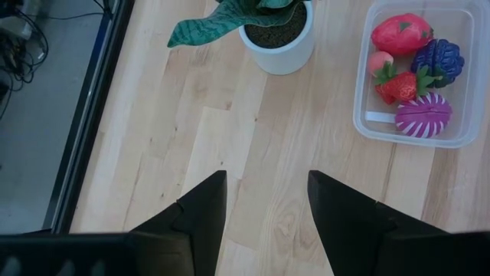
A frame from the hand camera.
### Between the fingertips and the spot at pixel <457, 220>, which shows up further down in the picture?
In the picture, the spot at pixel <457, 220> appears further down.

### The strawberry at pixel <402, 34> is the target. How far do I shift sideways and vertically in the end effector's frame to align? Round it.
You'd move 17 centimeters to the right and 7 centimeters up.

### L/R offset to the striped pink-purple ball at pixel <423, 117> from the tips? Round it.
Approximately 19 centimeters to the right.

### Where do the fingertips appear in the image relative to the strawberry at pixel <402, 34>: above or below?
The fingertips appear below the strawberry at pixel <402, 34> in the image.

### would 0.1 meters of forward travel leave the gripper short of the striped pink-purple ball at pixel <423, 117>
Yes.

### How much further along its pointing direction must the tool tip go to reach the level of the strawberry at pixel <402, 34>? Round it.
About 22 centimeters, forward only.

